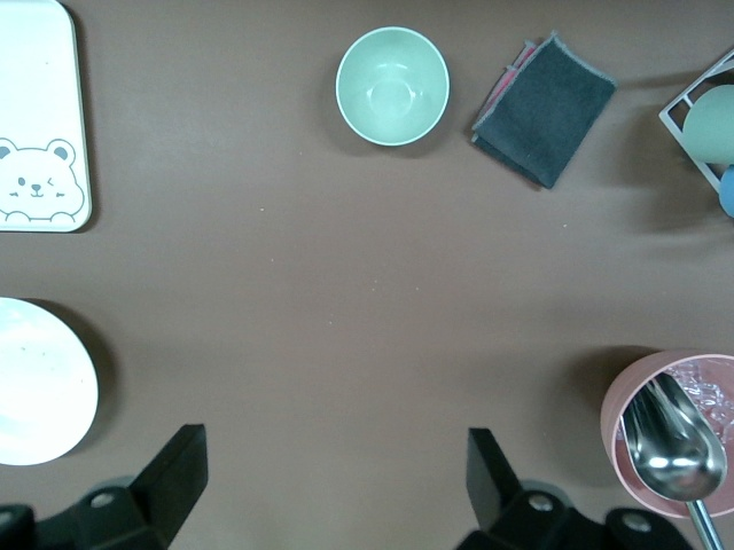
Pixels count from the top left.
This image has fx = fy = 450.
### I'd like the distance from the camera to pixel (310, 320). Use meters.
About 0.561 meters

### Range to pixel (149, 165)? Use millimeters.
About 533 millimeters

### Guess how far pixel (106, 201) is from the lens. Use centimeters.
About 54.1 centimeters

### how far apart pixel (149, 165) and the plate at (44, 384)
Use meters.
About 0.323 meters

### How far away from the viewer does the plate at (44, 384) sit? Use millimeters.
About 577 millimeters

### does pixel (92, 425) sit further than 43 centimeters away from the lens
Yes

